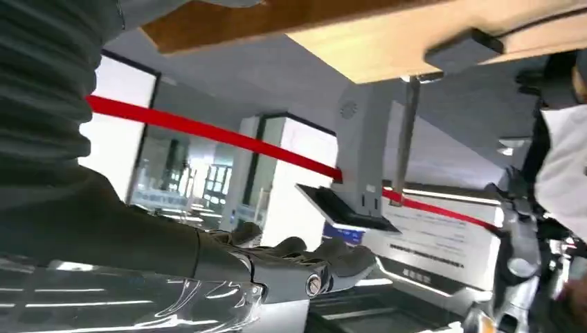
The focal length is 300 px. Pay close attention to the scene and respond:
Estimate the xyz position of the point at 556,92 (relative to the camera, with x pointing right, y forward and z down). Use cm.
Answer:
(57.7, 65.1, -16.7)

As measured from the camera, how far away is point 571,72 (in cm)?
61.8

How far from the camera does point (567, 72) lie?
2.042ft

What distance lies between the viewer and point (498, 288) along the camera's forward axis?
1.499 meters

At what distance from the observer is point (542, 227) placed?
4.864ft

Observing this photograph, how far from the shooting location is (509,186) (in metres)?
1.517

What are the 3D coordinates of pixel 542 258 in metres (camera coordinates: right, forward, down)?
(1.177, 1.406, 0.425)

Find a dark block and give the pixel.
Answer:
(463, 50)

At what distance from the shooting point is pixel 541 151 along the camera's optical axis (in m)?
1.589

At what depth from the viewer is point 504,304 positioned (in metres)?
1.421

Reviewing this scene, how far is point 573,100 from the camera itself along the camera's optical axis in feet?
2.155
